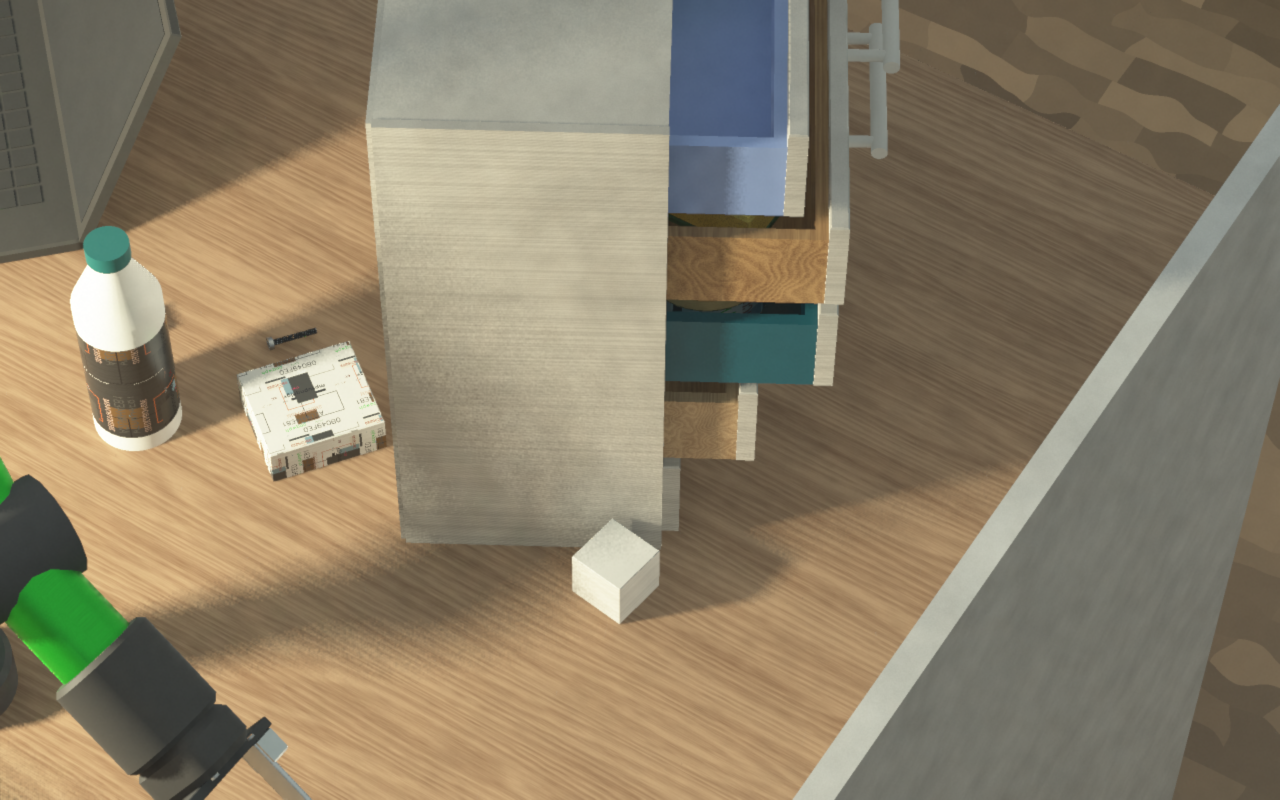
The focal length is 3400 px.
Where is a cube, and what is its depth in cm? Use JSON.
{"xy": [615, 571], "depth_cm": 223.3}
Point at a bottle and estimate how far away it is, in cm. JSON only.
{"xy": [125, 345], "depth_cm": 224.9}
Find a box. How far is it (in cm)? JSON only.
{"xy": [311, 411], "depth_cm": 232.5}
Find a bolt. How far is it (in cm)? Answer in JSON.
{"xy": [289, 338], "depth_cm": 239.5}
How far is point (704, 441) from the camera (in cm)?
221.6
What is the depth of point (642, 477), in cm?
222.9
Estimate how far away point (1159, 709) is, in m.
2.817
